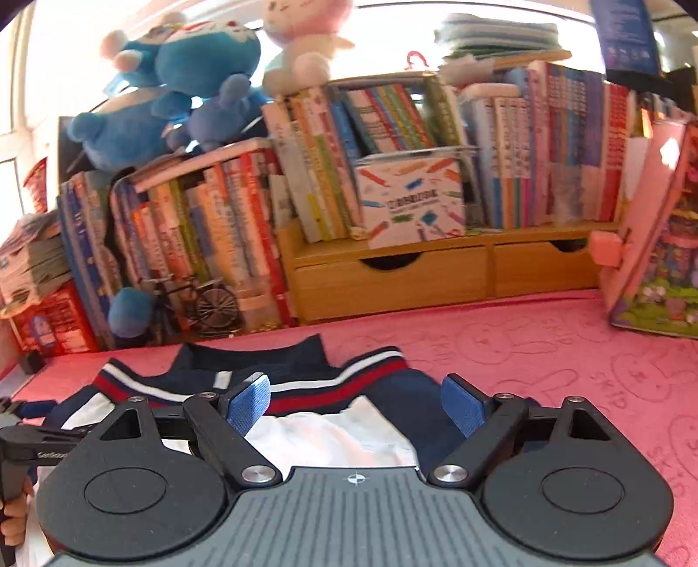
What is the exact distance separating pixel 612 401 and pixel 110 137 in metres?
0.65

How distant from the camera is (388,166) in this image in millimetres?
325

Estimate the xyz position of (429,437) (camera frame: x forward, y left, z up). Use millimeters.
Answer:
(191, -47, -87)

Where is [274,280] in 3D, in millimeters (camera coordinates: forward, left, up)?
(393, 101, 24)

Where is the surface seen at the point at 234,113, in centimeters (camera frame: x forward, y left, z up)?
(34.8, 15.6, 23.9)

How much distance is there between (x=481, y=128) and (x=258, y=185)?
27.0 cm

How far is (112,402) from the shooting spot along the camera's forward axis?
0.24 m

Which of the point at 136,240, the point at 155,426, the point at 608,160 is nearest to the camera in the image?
the point at 155,426

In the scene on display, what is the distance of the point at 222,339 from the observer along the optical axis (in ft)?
1.37

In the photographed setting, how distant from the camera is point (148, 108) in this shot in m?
0.32

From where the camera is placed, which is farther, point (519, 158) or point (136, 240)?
point (136, 240)

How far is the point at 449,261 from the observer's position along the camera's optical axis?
14.27 inches

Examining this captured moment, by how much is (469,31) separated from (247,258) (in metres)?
0.44

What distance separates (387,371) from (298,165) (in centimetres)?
29.3

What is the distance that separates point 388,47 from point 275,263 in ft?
1.13

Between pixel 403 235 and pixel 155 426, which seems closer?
pixel 155 426

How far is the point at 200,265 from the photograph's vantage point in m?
0.43

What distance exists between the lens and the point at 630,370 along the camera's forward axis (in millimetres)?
223

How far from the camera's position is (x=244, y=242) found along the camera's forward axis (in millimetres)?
408

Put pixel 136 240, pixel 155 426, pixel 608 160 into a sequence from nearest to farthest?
pixel 155 426 → pixel 608 160 → pixel 136 240

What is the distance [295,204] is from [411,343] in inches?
9.28

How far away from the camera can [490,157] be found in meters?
0.34

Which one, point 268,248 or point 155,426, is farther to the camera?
point 268,248
